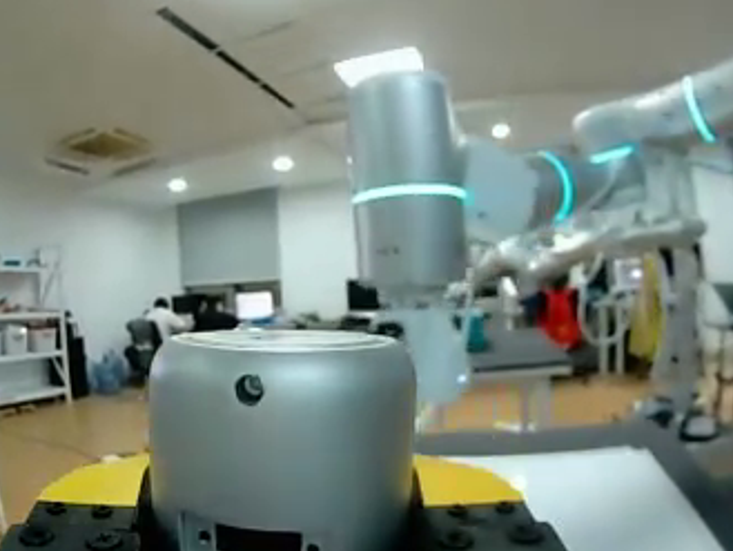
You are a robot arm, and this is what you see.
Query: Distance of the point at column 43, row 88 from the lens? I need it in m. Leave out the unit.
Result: 2.58
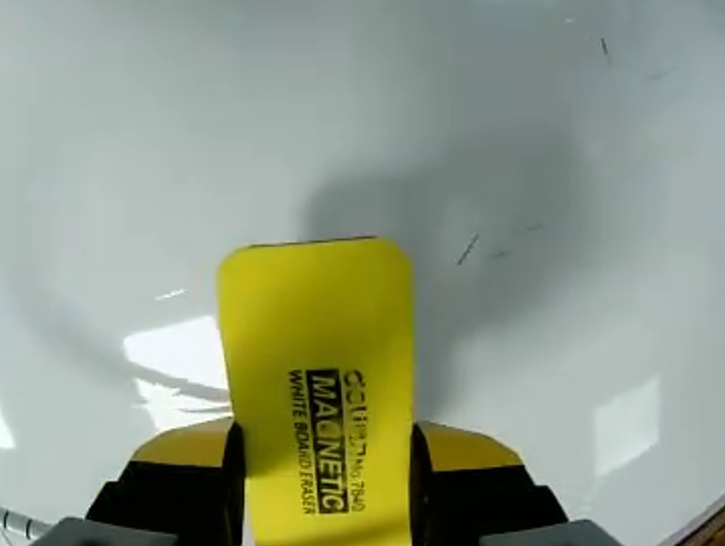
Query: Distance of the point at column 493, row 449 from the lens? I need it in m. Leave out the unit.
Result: 0.09
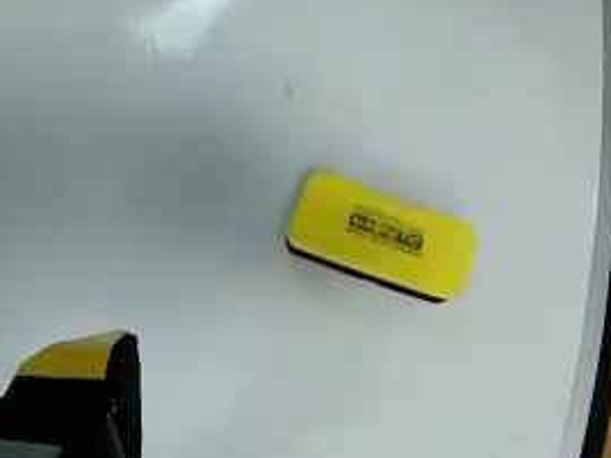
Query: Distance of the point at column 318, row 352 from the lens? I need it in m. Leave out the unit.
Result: 0.28
